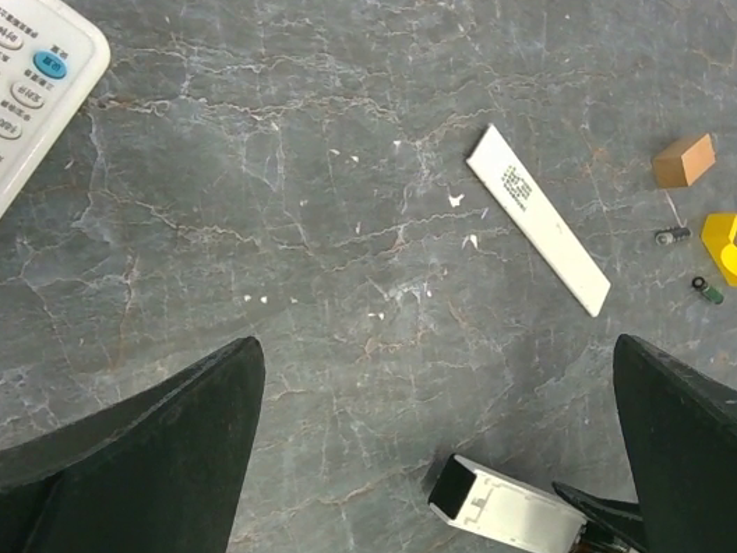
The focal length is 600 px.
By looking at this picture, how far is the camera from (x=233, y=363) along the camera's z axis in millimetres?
132

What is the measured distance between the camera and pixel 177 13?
23.5cm

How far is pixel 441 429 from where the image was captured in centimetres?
31.6

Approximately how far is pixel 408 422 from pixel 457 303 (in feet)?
0.220

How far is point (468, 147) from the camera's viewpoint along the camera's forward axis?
321 mm

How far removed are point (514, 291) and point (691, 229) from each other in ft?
0.738

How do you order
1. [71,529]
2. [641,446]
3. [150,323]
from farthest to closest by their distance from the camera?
1. [150,323]
2. [641,446]
3. [71,529]

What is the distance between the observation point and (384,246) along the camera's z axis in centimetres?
29.2

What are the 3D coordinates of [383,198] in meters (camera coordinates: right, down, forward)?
(0.008, -0.037, 0.291)

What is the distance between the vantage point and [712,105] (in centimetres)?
48.5

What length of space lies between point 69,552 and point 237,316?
0.581ft

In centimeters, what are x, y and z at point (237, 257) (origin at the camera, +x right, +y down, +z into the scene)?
(-5.2, -0.8, 25.2)

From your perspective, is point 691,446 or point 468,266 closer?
point 691,446

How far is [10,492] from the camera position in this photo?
0.068 metres

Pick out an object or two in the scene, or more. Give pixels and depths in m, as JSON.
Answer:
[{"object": "table", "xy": [334, 150], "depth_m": 0.275}]

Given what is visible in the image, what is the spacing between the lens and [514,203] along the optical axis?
1.101ft

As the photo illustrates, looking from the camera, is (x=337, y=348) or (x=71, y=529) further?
(x=337, y=348)

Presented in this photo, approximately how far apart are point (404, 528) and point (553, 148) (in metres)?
0.235
